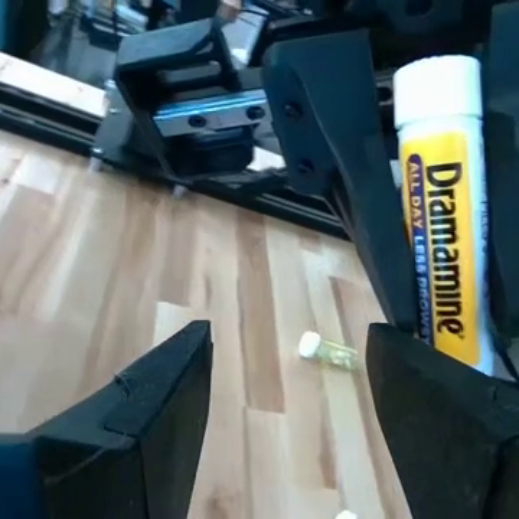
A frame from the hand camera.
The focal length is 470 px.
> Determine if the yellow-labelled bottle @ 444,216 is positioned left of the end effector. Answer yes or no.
no
